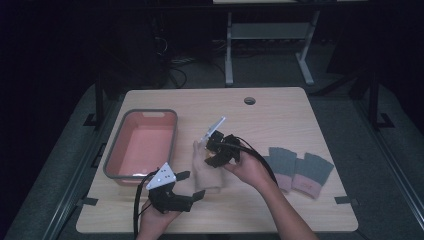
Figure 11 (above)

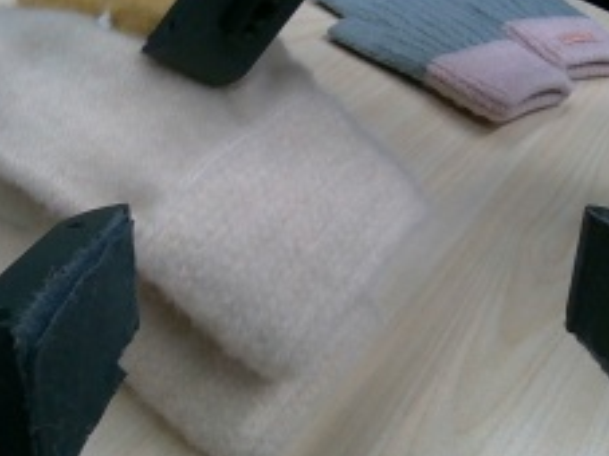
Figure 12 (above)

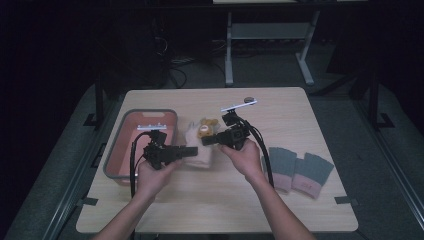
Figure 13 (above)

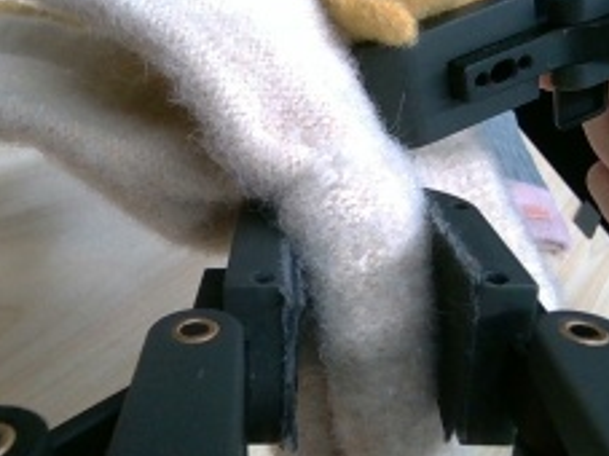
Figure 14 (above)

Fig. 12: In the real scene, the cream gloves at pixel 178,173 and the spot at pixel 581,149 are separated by 24.3 cm, point to point.
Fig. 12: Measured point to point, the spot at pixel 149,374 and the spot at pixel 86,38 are 9.0 cm apart.
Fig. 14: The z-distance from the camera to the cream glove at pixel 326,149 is 8.7 cm.
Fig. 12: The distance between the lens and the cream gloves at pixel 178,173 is 14.3 cm.
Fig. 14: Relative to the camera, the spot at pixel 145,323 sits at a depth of 23.3 cm.
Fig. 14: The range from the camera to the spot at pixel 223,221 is 10.1 cm.
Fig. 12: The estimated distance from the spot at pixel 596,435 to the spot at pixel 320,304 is 11.3 cm.
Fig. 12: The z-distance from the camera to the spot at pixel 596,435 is 19.2 cm.
